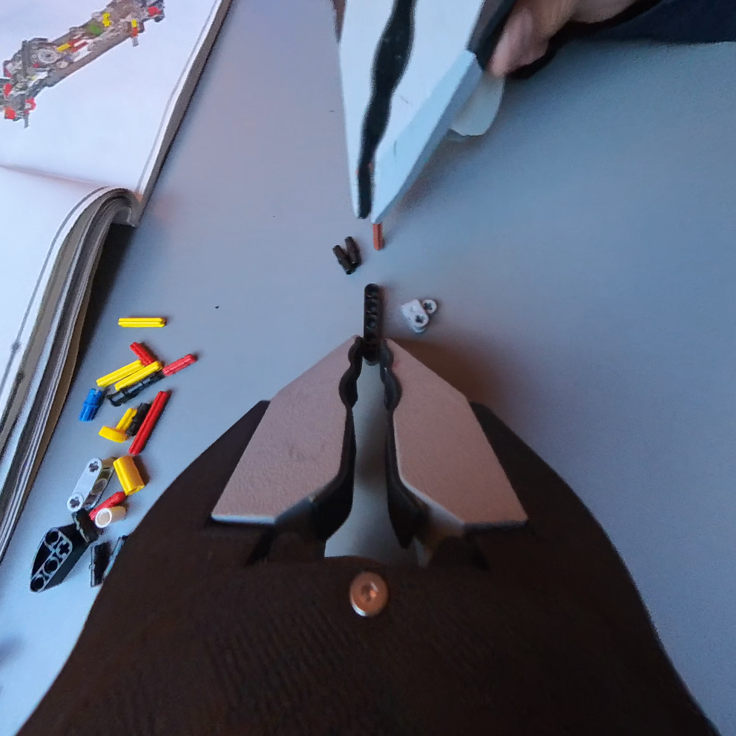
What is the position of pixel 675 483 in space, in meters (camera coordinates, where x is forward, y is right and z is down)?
(0.128, 0.127, 0.047)

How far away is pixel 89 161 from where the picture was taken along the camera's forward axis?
0.196m

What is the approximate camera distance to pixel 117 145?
19.7cm

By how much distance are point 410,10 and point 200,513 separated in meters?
0.181

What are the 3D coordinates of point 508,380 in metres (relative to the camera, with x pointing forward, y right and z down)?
(0.146, 0.065, 0.006)

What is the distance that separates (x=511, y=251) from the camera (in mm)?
161

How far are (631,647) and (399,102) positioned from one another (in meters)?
0.161

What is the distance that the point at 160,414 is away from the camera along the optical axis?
15.7 cm

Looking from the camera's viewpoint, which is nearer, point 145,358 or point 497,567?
point 497,567

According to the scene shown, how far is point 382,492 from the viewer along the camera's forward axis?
0.456ft

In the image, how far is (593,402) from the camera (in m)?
0.139

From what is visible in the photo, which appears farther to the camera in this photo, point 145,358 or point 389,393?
point 145,358

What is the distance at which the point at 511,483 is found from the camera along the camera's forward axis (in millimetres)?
71

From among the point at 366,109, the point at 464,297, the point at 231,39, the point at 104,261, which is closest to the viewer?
the point at 366,109

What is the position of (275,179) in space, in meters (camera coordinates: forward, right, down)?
(0.186, -0.052, -0.109)

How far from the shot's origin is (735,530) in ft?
0.400

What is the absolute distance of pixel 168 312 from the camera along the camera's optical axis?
0.171 metres

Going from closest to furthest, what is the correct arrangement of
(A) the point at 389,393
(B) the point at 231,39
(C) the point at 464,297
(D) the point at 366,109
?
(A) the point at 389,393 → (D) the point at 366,109 → (C) the point at 464,297 → (B) the point at 231,39

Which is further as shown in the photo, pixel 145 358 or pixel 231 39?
pixel 231 39

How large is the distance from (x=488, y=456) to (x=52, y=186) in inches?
9.69

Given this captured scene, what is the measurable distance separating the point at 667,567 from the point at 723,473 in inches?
1.78

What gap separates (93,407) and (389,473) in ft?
0.527

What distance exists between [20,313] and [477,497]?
210mm
